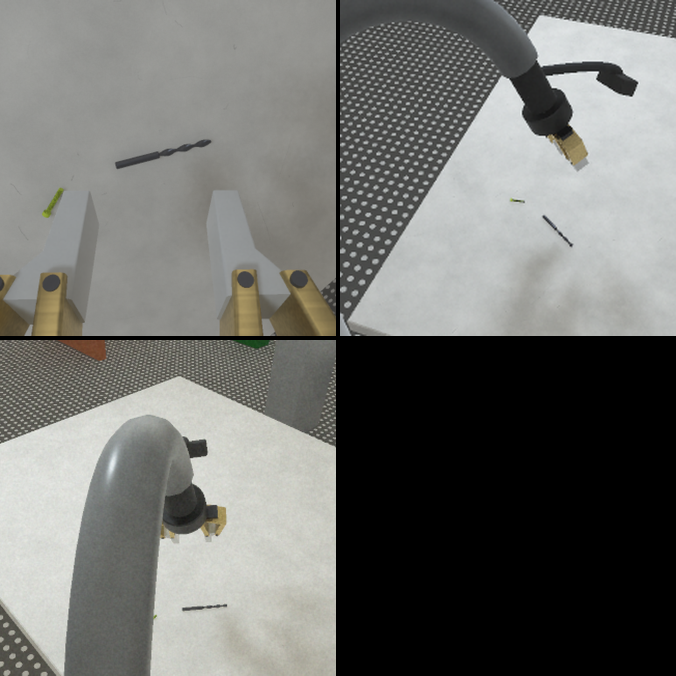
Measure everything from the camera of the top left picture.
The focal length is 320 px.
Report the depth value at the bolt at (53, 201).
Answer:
25.5 cm.
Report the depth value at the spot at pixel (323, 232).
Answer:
33.3 cm.
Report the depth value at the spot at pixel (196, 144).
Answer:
25.9 cm.
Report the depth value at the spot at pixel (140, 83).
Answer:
23.6 cm.
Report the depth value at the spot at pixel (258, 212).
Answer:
30.5 cm.
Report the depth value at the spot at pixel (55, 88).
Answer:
22.7 cm.
